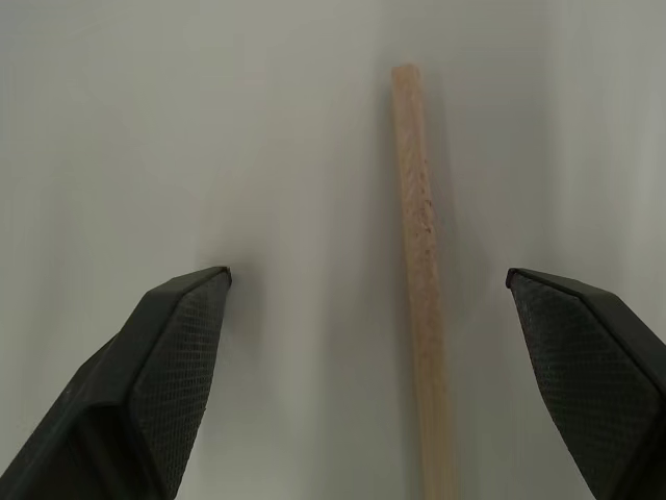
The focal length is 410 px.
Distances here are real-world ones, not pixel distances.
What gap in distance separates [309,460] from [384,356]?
0.031 m

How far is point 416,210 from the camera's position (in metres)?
0.104

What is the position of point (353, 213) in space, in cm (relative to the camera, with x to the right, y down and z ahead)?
(0.5, -1.0, 10.6)

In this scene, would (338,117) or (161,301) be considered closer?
(161,301)

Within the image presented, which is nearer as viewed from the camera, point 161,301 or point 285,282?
point 161,301

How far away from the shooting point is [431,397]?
0.100 metres

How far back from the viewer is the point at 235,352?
0.101 meters

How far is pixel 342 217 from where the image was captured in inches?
4.18

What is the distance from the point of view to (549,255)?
10.7cm

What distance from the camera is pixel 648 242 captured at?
0.109 meters

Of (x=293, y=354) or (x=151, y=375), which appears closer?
(x=151, y=375)

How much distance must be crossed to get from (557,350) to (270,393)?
65mm

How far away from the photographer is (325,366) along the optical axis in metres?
0.102

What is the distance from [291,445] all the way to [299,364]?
1.9cm

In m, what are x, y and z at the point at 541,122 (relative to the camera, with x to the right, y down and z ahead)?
(0.057, -0.035, 0.112)

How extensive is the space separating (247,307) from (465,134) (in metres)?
0.073

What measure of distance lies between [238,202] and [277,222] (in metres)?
0.011

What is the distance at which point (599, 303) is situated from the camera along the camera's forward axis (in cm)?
7.2

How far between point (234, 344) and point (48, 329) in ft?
0.149

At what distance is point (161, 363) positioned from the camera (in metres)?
0.064

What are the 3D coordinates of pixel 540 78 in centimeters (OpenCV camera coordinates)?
(5.8, -4.8, 11.4)
